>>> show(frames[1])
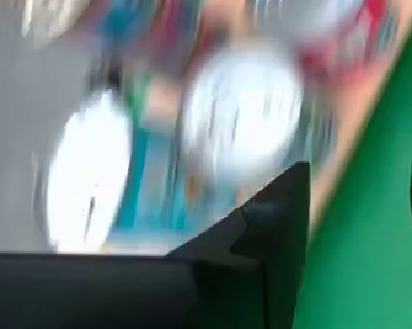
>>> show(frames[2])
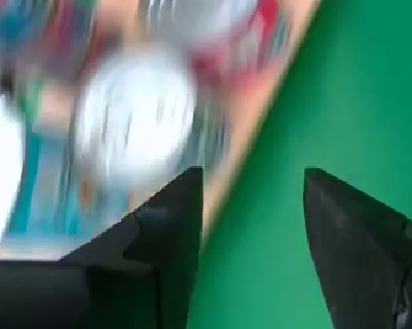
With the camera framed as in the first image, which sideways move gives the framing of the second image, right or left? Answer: Right.
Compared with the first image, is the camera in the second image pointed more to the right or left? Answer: Right.
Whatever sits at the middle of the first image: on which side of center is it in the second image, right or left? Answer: Left.
